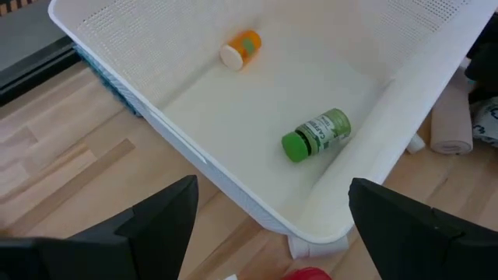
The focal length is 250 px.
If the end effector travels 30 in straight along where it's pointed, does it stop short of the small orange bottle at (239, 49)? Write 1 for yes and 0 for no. 0
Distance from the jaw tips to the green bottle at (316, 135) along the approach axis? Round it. Roughly 25 cm.
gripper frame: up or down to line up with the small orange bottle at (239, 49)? Move up.
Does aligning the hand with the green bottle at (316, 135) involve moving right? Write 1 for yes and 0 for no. 1
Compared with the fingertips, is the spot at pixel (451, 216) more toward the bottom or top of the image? The spot at pixel (451, 216) is closer to the bottom edge than the fingertips.
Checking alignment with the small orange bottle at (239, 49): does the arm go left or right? Should be left.
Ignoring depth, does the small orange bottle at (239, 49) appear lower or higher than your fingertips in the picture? In the picture, the small orange bottle at (239, 49) appears higher than the fingertips.
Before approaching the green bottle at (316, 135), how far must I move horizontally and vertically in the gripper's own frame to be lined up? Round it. Move the gripper 8 cm to the right and 6 cm down.
